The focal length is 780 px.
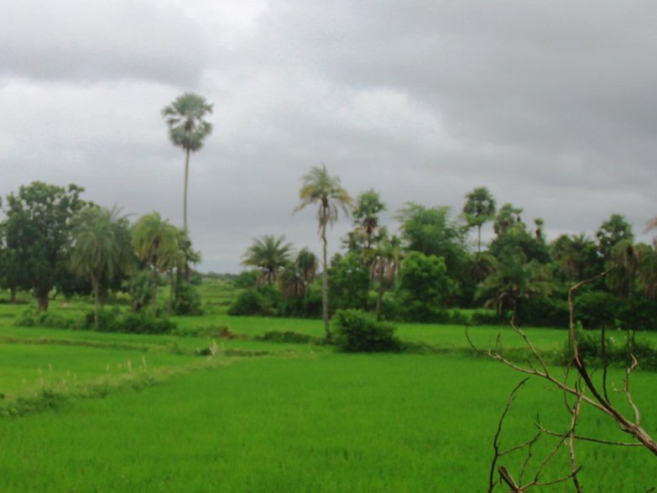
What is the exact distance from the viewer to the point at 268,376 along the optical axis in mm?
19224

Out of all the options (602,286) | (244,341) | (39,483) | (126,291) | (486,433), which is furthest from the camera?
(126,291)

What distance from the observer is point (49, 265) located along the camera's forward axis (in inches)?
1867

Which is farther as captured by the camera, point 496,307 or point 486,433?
point 496,307

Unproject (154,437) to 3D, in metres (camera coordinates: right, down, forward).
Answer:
(-2.45, 2.71, 10.74)

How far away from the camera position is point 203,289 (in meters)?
70.7

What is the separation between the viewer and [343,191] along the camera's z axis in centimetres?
3259

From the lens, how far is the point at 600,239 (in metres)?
42.8

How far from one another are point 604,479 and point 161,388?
10.3 metres

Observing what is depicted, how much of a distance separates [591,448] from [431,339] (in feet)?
60.8

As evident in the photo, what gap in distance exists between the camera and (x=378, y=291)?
39.8 metres

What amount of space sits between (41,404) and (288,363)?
10808 millimetres

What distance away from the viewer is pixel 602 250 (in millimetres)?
42665

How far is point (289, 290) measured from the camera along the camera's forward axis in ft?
176

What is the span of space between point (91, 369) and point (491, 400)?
1001 cm

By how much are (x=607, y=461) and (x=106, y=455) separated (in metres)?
6.08

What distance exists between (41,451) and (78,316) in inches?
1219

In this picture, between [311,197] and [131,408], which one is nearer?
[131,408]

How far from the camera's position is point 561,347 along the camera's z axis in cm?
2219

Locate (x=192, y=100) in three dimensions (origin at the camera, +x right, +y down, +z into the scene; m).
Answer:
(-9.69, -10.32, 55.06)

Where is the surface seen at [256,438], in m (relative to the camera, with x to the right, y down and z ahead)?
(-1.02, 2.70, 10.85)

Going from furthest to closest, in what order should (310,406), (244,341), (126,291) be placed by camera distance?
(126,291), (244,341), (310,406)
